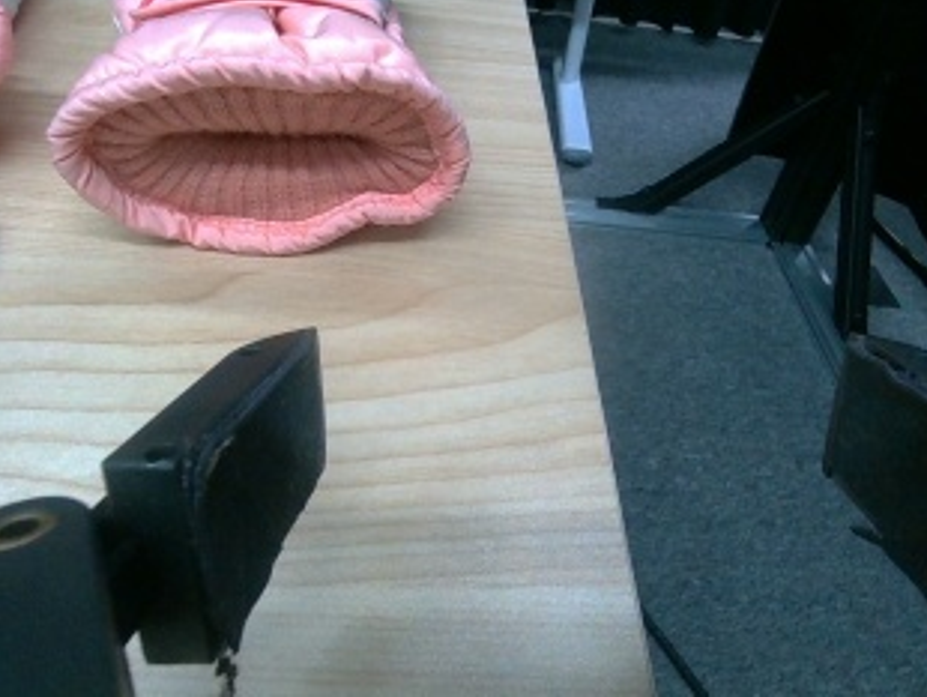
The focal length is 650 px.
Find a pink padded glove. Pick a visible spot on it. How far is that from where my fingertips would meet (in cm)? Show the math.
Where the fingertips would meet: pixel (561, 387), depth: about 11.2 cm
Pink padded glove: pixel (258, 130), depth: about 16.0 cm
Ahead = object depth - fingertip depth = 16.0 - 11.2 = 4.8 cm
Right of the fingertips: about -7.1 cm
Down from the fingertips: about -6.0 cm
Total distance = sqrt(ahead^2 + right^2 + down^2) = sqrt(4.8^2 + (-7.1)^2 + (-6.0)^2) = 10.5 cm
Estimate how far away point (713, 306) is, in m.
1.158
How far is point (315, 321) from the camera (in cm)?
16.4
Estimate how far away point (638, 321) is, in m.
1.101
